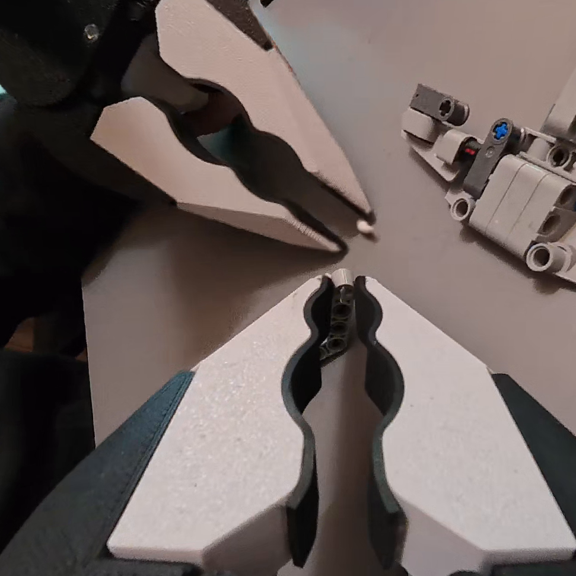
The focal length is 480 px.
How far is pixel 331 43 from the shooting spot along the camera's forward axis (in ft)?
0.827

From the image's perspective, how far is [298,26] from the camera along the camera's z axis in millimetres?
281

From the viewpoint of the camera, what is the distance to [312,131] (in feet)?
0.573

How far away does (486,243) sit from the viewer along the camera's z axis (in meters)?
0.146

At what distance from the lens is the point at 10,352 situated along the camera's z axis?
33.1cm

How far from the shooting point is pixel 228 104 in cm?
23.3

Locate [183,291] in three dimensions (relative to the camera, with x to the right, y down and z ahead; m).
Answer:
(-0.053, 0.003, 0.261)

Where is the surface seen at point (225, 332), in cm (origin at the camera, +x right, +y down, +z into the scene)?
(-2.6, 2.2, 22.2)

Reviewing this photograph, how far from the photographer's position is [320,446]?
16.0 centimetres

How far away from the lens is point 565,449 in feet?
0.234

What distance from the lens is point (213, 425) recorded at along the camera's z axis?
0.271ft
